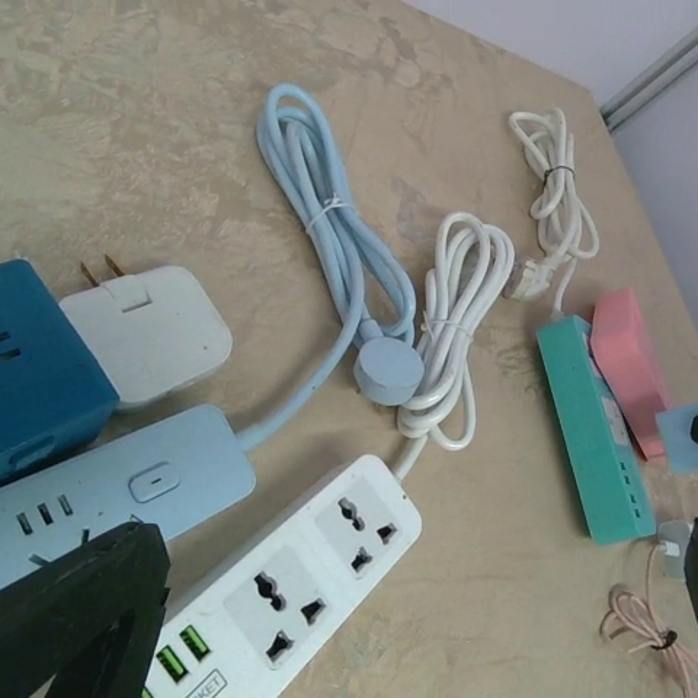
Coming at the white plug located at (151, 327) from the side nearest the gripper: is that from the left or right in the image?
right

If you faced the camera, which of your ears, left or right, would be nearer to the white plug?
right

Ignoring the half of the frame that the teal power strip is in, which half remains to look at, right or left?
left

